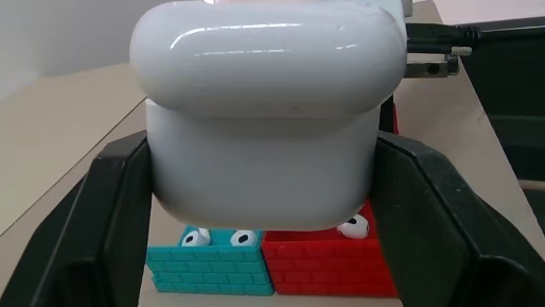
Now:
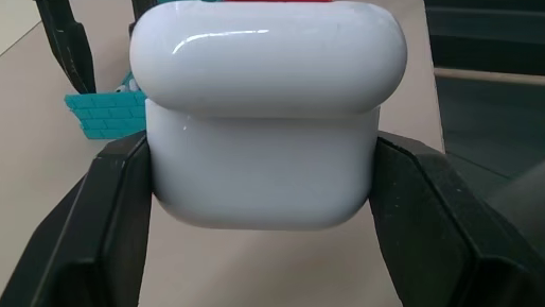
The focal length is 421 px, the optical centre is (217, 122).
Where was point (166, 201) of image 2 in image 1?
on the gripper
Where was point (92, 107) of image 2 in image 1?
[168, 260]
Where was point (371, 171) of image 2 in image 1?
on the gripper
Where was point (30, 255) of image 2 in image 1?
on the gripper
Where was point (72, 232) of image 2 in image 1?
on the gripper
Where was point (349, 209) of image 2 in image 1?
on the gripper
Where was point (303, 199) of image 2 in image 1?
moved
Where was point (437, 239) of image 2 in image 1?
on the gripper
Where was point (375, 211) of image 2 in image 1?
on the gripper
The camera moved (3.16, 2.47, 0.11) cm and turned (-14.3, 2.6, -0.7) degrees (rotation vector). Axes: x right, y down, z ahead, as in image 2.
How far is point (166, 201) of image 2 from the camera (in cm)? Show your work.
In image 1: it moves with the camera, so can't triangulate
Estimated depth: about 9.2 cm
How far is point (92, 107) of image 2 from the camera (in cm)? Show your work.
In image 1: (168, 260)
Lens distortion: small
Corrected for the turn = (168, 260) rotated by (14.3, -2.6, 0.7) degrees = (150, 150)
Parallax in x = 150 - 92 = 58 px
Pixels from centre = 150 - 217 = -67 px
Depth = (focal length * move right - pixels from centre * move ahead) / parallax = (421 * 3.16 - (-67) * 0.11) / 58 = (1330.36 - (-7.37)) / 58 = 1337.73 / 58 = 23.1 cm
